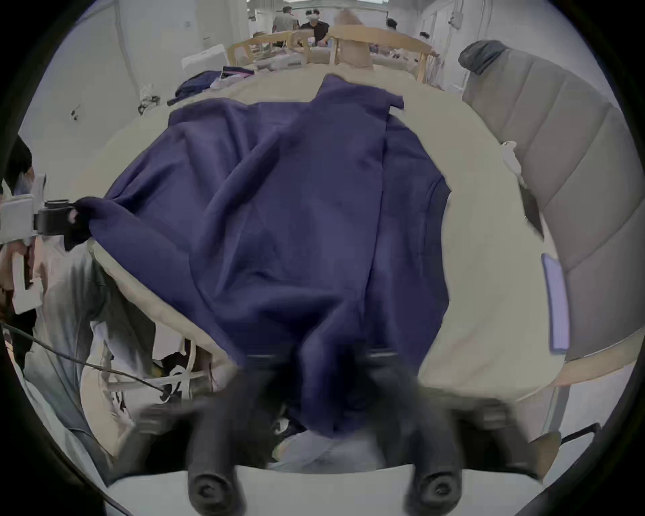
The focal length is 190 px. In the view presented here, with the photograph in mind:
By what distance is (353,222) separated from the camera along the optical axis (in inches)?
6.73

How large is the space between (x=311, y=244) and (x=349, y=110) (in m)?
0.231

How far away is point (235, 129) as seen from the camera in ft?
0.757

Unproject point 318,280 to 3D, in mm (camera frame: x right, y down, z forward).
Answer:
(-3, 17, 148)

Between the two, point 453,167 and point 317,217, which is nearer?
point 317,217

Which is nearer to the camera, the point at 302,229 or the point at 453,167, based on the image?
the point at 302,229

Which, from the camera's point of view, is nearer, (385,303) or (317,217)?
(385,303)

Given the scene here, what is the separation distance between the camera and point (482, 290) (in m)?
0.152

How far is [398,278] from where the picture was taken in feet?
0.493

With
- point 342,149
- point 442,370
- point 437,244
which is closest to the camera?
point 442,370

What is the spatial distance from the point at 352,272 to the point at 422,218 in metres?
0.095

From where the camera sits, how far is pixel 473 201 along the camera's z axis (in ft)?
0.674

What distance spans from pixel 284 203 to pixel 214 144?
0.171m

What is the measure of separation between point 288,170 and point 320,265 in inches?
4.43

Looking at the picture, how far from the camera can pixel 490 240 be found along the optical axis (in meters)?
0.179

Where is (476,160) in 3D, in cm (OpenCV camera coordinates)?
(29.6, -18.9, 25.8)

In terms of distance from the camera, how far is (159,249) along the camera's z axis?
156mm

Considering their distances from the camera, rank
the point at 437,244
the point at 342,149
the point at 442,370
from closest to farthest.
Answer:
the point at 442,370
the point at 437,244
the point at 342,149

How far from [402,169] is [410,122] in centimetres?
20.0

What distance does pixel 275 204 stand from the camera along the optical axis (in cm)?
17.8

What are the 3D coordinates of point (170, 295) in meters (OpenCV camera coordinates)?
(-0.142, 0.034, 0.139)

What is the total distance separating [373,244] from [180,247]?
0.193m

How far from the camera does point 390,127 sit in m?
0.240
